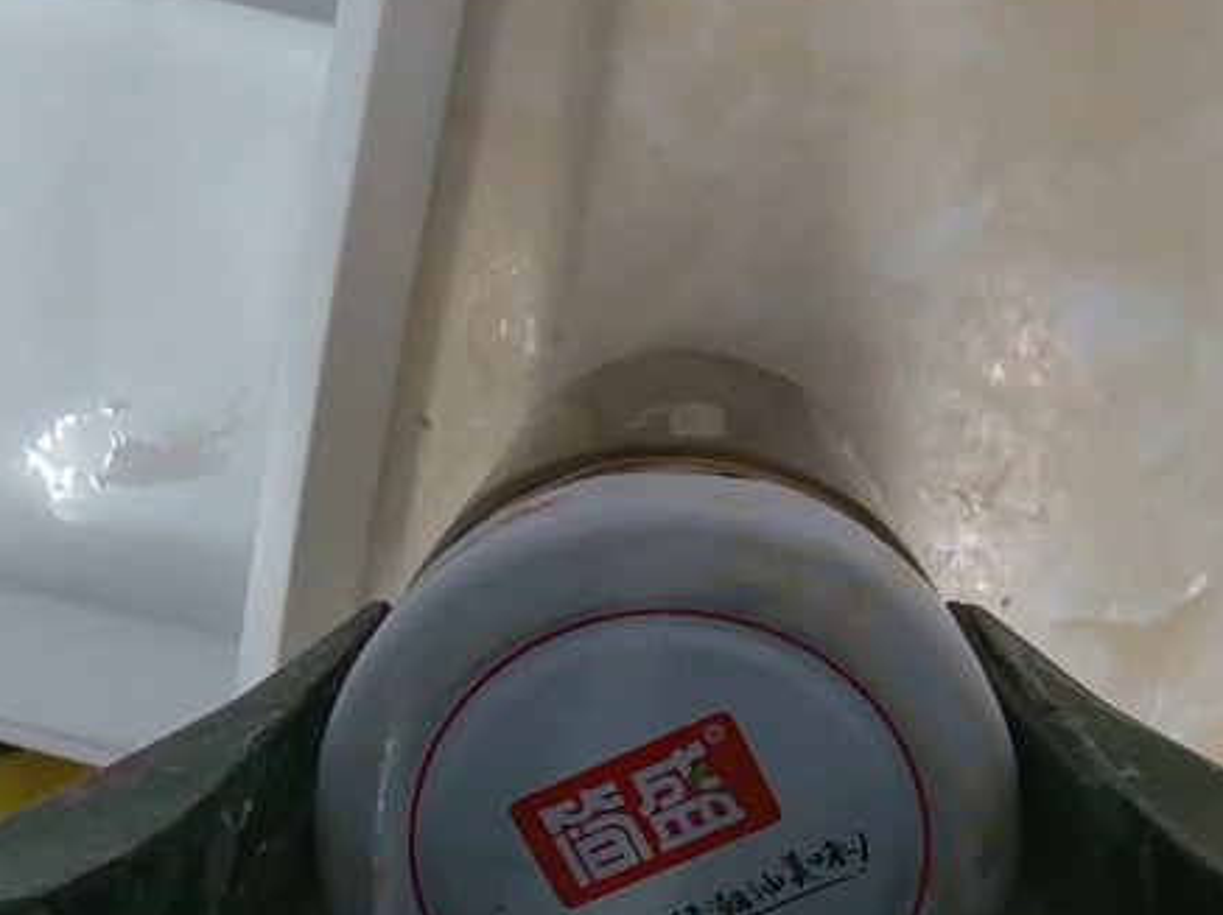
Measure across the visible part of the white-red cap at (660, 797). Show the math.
True span ≈ 5.8 cm
Edges: (317, 797), (1014, 797)
Span in the image = 1014 - 317 = 697 px
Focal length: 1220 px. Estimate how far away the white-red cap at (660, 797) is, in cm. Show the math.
Distance from the camera = focal length * true span / span in the image = 1220 * 5.8 / 697 = 10.2 cm
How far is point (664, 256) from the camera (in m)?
0.19
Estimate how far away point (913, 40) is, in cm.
18.5
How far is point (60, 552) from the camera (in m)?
0.21
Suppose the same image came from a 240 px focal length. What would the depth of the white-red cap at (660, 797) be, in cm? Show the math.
Distance from the camera = focal length * true span / span in the image = 240 * 5.8 / 697 = 2.0 cm
